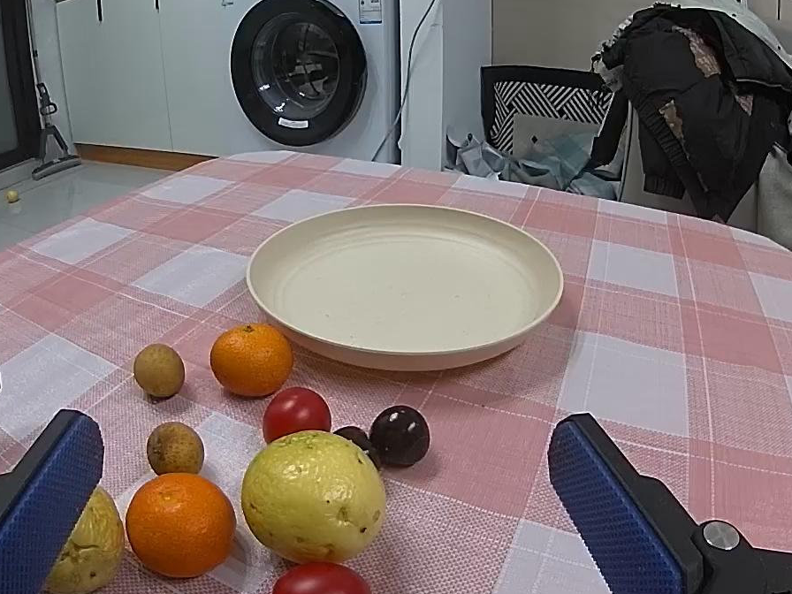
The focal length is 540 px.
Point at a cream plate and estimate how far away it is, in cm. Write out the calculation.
Pixel: (381, 285)
Endpoints: (249, 288), (562, 288)
Size in pixels = 562 - 249 = 313 px
Real size ~ 18.2 cm
Distance from the camera = focal length * real size / size in pixels = 540 * 18.2 / 313 = 31.4 cm
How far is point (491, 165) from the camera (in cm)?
136.2
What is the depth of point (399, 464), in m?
0.203
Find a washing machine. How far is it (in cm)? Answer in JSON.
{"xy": [308, 11], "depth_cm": 124.2}
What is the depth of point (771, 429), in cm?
19.3
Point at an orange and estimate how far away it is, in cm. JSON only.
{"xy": [179, 521], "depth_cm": 16.1}
